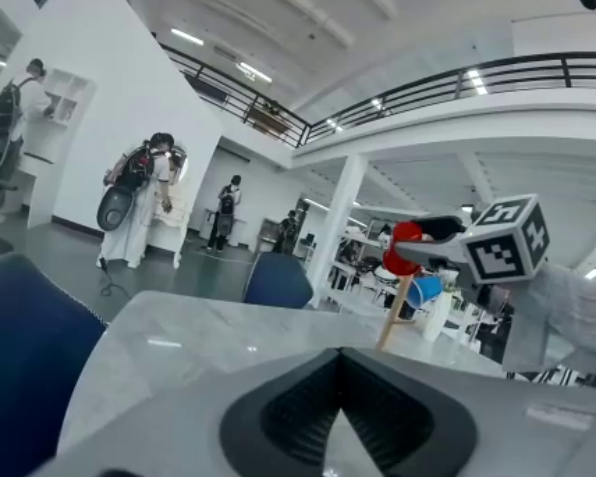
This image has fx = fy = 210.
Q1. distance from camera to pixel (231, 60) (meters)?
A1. around 5.952 meters

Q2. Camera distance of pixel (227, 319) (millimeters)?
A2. around 474 millimeters

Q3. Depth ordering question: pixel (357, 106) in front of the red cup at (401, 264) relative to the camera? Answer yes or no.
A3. no

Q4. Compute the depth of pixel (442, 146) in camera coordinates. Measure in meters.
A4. around 1.878 meters

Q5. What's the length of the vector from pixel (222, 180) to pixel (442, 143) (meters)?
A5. around 4.815 meters

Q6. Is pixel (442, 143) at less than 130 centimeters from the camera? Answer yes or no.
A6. no

